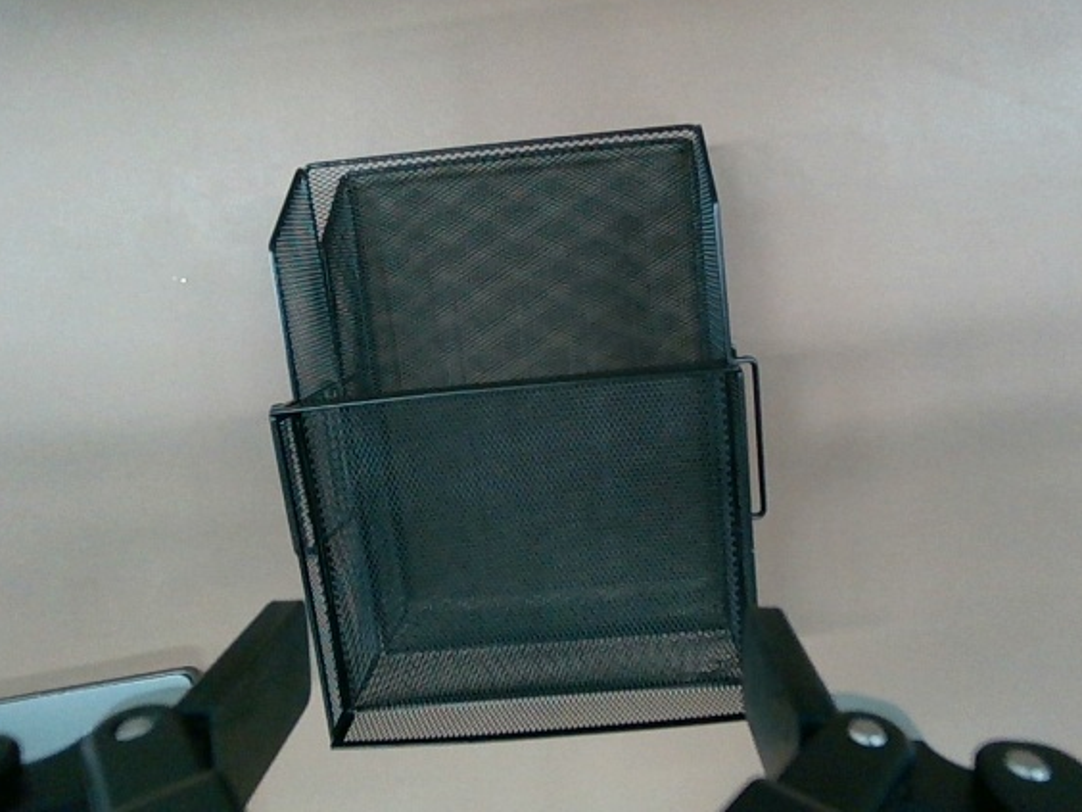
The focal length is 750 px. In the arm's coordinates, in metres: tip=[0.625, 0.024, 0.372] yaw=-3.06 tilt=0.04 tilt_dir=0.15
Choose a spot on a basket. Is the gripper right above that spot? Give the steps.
Basket: at (511, 438)
Where the gripper would land: (585, 374)
Gap right in the picture ≈ -0.054 m
Gap up in the picture ≈ -0.046 m
Picture right, in the arm's axes = (cos(yaw), sin(yaw)) = (cos(-3.06), sin(-3.06)) = (-0.997, -0.082)
Picture up, in the arm's axes = (-sin(yaw), cos(yaw)) = (0.082, -0.997)
Move = gap right × picture right + gap up × picture up = -0.054 × (-0.997, -0.082) + (-0.046) × (0.082, -0.997) = (0.050, 0.050) m
New position = tip + move = (0.625, 0.024) + (0.050, 0.050) = (0.675, 0.074) m
Length of the move = √(0.050² + 0.050²) = 0.071 m
Lined up (within 0.02 m)? 0.071 ≥ 0.02, so no
